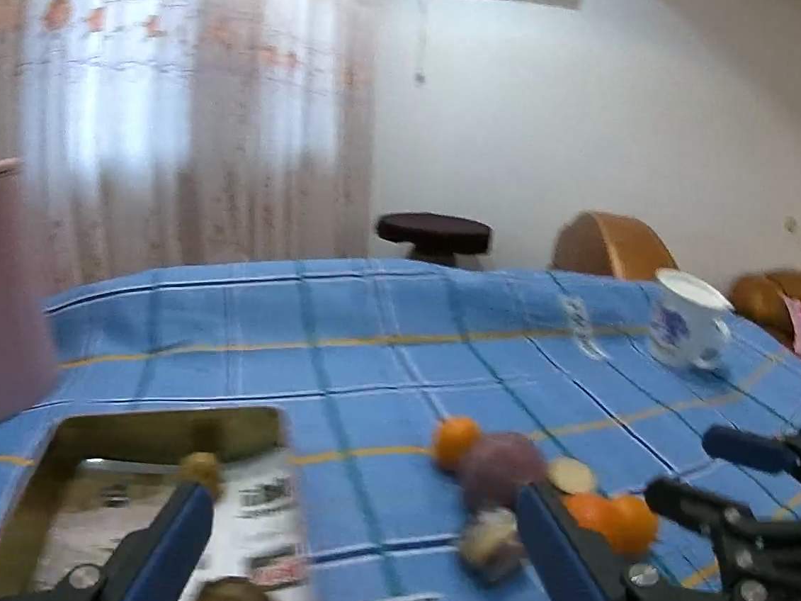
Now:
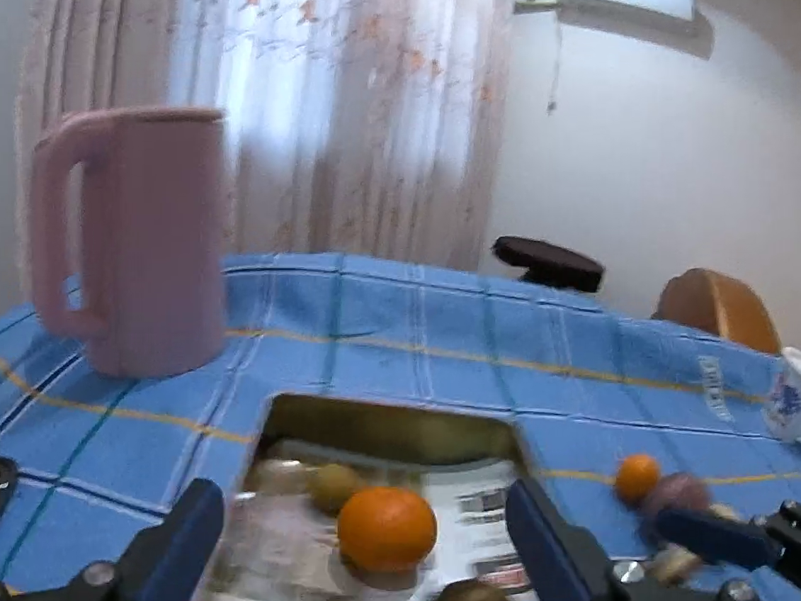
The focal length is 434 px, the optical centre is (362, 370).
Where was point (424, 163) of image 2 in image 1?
[292, 157]
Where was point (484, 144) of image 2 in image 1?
[355, 128]
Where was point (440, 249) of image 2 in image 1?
[323, 239]
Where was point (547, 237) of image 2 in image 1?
[431, 208]
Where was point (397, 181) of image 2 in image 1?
[265, 180]
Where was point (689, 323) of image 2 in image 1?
[583, 268]
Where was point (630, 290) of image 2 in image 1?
[525, 245]
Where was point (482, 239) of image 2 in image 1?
[366, 222]
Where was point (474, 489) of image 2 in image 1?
[257, 481]
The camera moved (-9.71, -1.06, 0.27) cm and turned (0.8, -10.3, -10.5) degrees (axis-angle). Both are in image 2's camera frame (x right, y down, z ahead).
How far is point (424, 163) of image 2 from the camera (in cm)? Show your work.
Same point in image 1: (292, 157)
Lens distortion: too large to triangulate
Depth by eye ≈ 177.6 cm
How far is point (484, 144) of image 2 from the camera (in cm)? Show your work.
Same point in image 1: (355, 128)
Lens distortion: too large to triangulate
Depth by eye ≈ 210.8 cm
